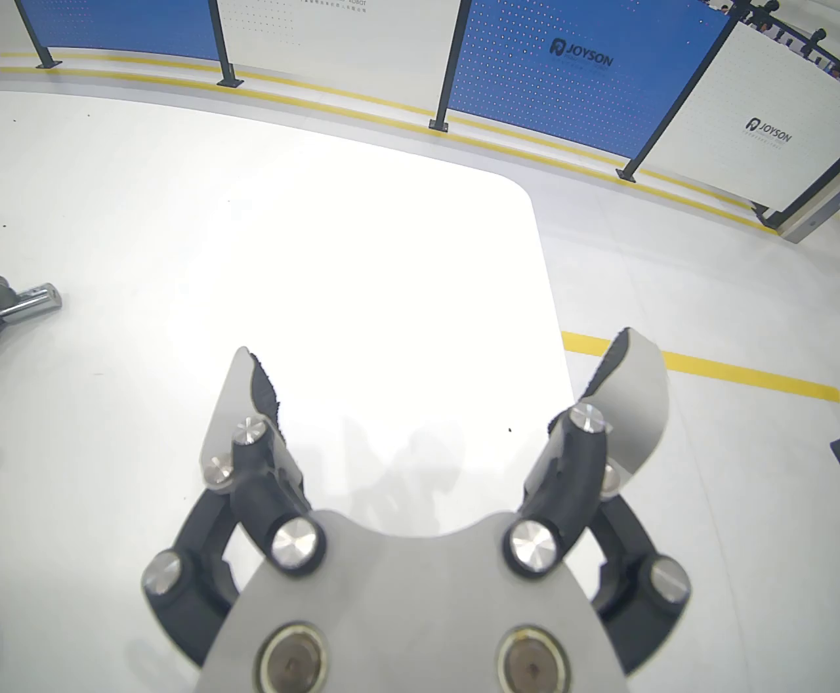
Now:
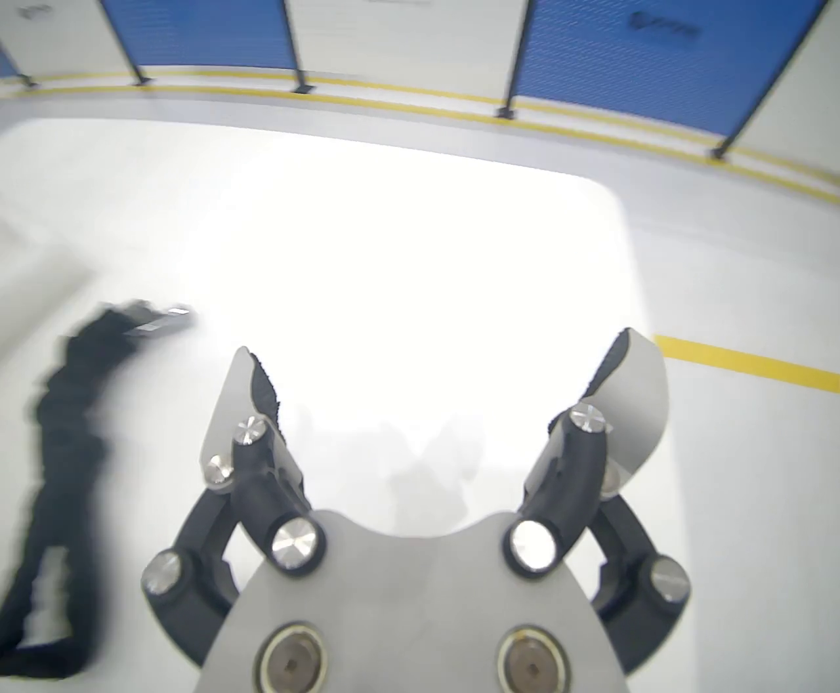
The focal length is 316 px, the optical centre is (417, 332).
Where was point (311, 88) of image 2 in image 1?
[239, 82]
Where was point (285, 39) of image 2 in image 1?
[212, 30]
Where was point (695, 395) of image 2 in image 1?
hidden
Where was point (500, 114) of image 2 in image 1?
[434, 126]
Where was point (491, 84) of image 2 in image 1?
[426, 96]
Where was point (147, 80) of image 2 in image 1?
[53, 63]
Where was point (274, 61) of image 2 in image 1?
[199, 51]
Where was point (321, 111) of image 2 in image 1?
[249, 106]
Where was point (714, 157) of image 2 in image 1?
[623, 176]
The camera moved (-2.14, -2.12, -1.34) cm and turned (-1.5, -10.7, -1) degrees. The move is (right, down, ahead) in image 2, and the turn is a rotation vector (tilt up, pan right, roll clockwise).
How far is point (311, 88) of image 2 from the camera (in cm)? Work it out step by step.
Match in image 1: (239, 82)
Lens distortion: too large to triangulate
Depth by eye: about 223.3 cm
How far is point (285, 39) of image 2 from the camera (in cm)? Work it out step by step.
Match in image 1: (212, 30)
Lens distortion: too large to triangulate
Depth by eye: about 206.6 cm
